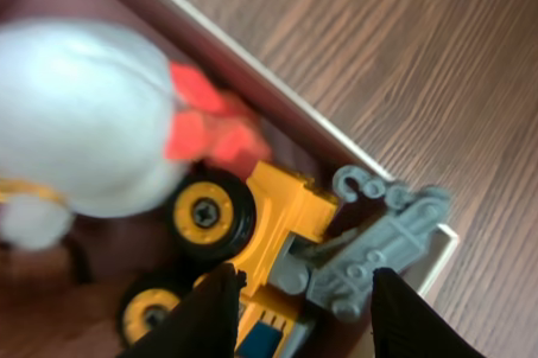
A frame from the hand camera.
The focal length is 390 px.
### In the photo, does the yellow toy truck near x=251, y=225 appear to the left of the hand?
yes

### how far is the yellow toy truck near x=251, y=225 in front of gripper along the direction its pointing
The yellow toy truck near x=251, y=225 lies ahead of the gripper tips, along the gripper axis, by 1.7 in.

